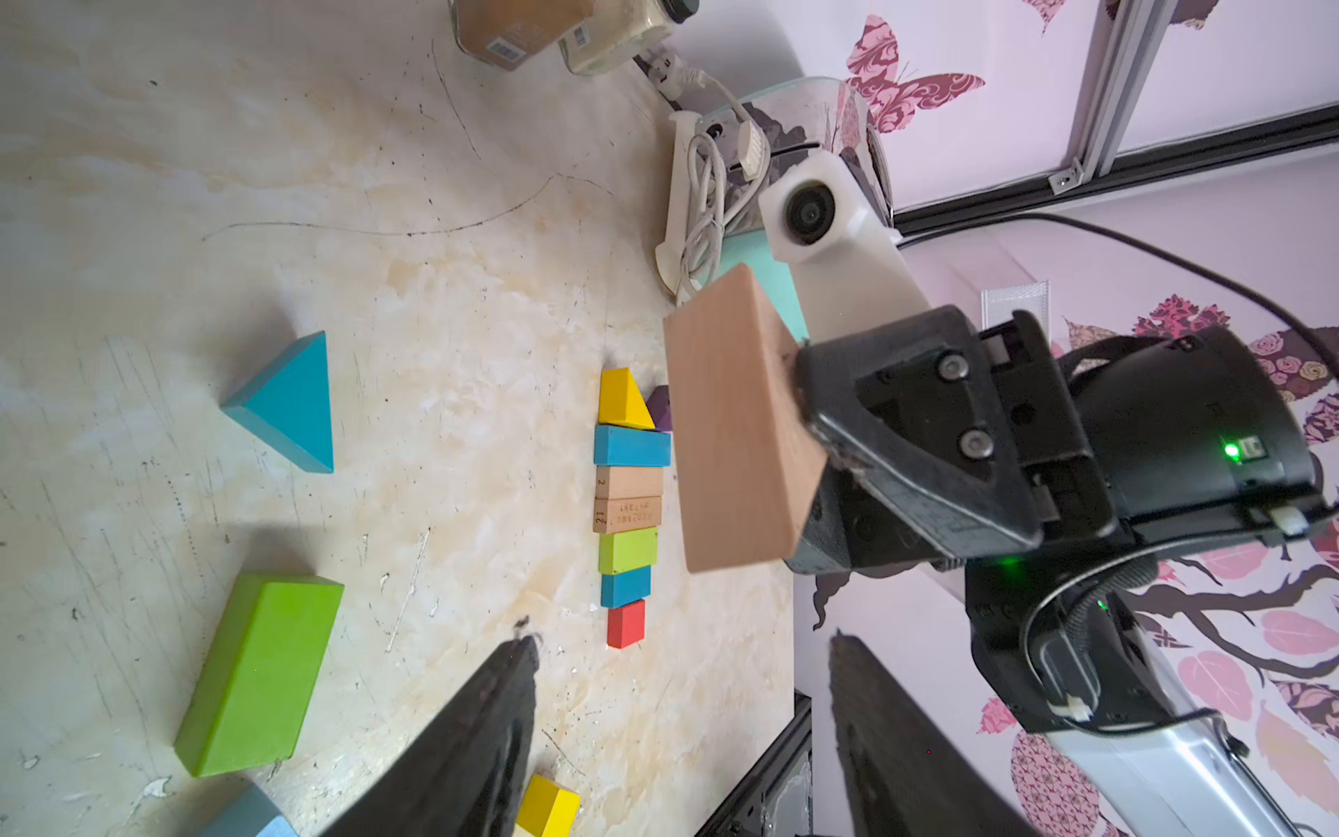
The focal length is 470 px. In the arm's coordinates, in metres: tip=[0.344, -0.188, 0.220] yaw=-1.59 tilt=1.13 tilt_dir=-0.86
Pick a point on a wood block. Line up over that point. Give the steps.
Wood block: pixel (740, 427)
Spot straight below the gripper: (304, 582)
Error right in the image: about -0.005 m (measured in the arm's xy plane; from this camera angle, the point appears right of the landing spot)
Error up in the image: about 0.044 m
Image right, in the arm's axes = (cos(yaw), sin(yaw)) = (cos(-1.59), sin(-1.59)) = (-0.019, -1.000)
Image up, in the arm's axes = (-sin(yaw), cos(yaw)) = (1.000, -0.019)
Move = error right * image right + error up * image up = -0.005 * (-0.019, -1.000) + 0.044 * (1.000, -0.019) = (0.044, 0.004) m
Target = tip + move = (0.344, -0.188) + (0.044, 0.004) = (0.388, -0.184) m
Distance to move = sqrt(0.044^2 + 0.004^2) = 0.044 m
Lined up to begin with (within 0.02 m)? 0.044 >= 0.02, so no
